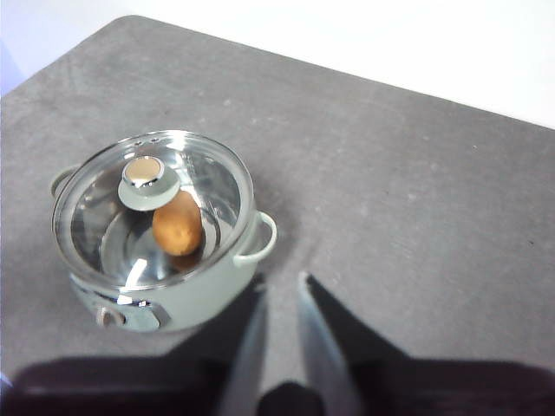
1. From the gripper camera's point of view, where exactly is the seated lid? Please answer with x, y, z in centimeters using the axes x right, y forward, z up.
(-14.9, 43.9, 0.3)
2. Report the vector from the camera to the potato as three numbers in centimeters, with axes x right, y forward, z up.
(-13.5, 49.7, -2.2)
